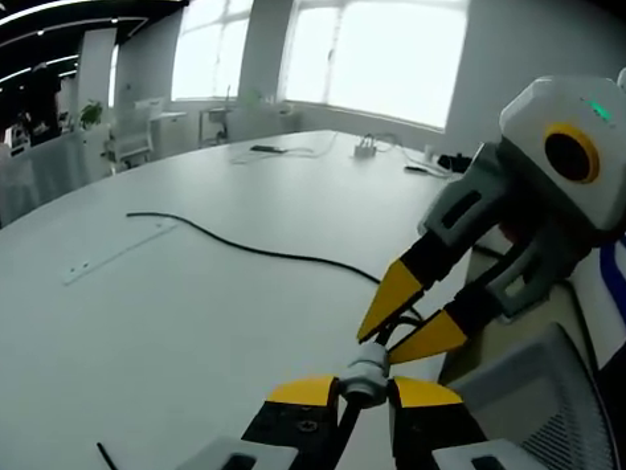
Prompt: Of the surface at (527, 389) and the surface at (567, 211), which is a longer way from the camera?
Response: I think the surface at (527, 389).

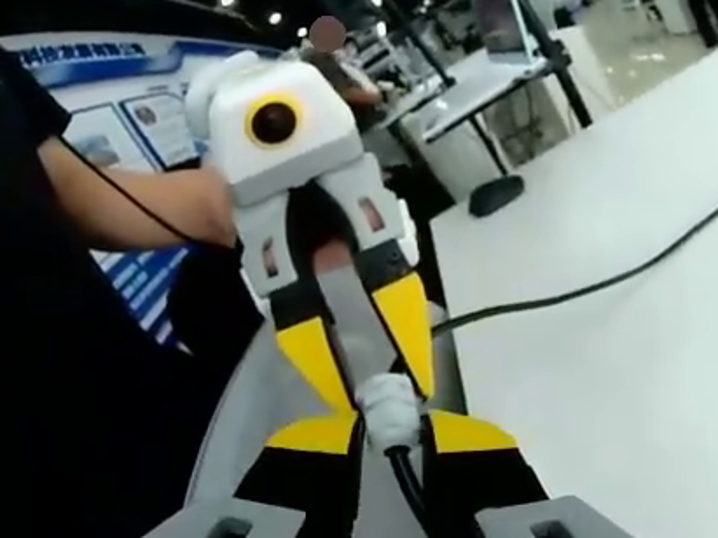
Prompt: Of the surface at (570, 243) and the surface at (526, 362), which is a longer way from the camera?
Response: I think the surface at (570, 243).

